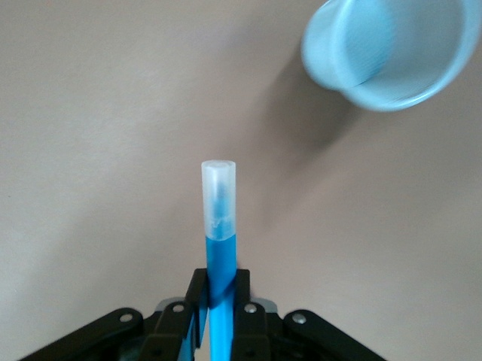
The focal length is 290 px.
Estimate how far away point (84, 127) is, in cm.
28.7
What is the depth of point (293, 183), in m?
0.32
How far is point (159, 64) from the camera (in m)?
0.27
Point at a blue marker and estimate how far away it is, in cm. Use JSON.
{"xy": [218, 172], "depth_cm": 13.7}
